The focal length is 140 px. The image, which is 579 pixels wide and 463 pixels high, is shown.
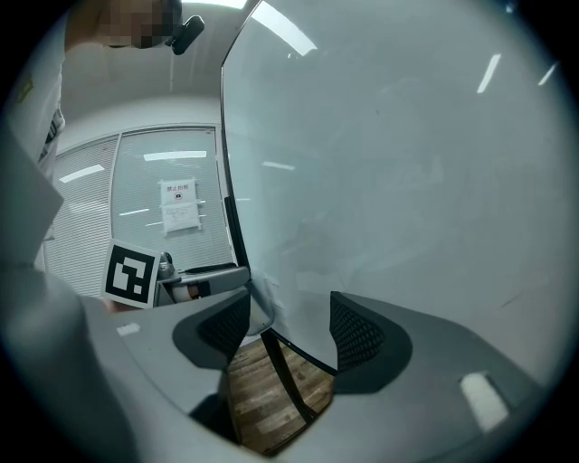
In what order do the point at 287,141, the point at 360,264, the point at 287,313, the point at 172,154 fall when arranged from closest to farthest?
the point at 360,264, the point at 287,141, the point at 287,313, the point at 172,154

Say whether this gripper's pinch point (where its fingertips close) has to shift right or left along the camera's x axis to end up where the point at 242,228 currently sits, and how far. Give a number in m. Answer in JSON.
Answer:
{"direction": "left", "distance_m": 0.088}

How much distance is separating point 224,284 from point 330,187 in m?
0.171

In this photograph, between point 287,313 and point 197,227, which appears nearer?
point 287,313

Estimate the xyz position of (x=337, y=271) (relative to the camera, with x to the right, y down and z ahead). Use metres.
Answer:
(0.044, 0.039, 0.118)

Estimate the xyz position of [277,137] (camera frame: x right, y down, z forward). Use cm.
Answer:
(-1.5, -11.0, 14.6)

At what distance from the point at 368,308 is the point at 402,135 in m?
0.104

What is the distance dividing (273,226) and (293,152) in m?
0.096

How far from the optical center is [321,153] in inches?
4.25

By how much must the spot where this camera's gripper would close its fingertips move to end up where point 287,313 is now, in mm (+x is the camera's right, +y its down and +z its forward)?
(3, 83, 95)

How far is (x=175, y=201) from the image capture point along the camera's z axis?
0.978 meters

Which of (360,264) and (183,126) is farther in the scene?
(183,126)

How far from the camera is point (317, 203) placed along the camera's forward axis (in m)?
0.122

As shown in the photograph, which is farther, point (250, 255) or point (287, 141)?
point (250, 255)

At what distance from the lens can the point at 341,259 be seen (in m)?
0.113

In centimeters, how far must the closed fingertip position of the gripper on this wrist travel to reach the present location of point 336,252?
5.9

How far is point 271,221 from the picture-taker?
18.5 centimetres

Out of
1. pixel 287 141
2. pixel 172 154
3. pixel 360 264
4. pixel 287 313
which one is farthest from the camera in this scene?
pixel 172 154

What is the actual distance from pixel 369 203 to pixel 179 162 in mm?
1567

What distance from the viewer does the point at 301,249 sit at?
150 millimetres

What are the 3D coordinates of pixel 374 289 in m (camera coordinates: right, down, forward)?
(0.068, 0.048, 0.093)

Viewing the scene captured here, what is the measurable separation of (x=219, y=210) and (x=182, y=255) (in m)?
0.524

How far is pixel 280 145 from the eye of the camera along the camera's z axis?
0.478 feet

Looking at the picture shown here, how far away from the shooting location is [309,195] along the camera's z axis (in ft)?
0.420

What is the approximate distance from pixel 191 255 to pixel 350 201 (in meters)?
1.307

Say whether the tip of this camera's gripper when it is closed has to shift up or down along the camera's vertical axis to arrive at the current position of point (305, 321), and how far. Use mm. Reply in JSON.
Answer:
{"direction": "down", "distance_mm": 76}

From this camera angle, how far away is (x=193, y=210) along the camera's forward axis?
1.064m
